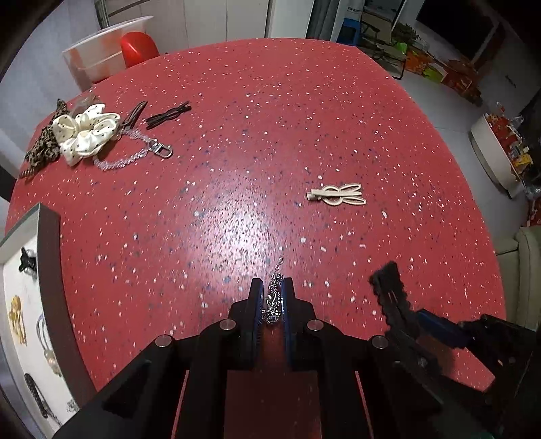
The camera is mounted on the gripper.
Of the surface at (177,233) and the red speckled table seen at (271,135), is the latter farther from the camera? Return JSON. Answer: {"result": true}
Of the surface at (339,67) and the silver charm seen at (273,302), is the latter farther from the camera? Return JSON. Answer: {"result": false}
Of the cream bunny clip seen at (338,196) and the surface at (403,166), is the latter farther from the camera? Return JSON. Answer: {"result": true}
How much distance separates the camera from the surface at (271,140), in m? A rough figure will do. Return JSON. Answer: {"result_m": 0.18}
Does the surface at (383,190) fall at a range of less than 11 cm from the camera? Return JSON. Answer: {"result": false}
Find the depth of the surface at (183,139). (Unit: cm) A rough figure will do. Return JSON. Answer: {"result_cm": 18}
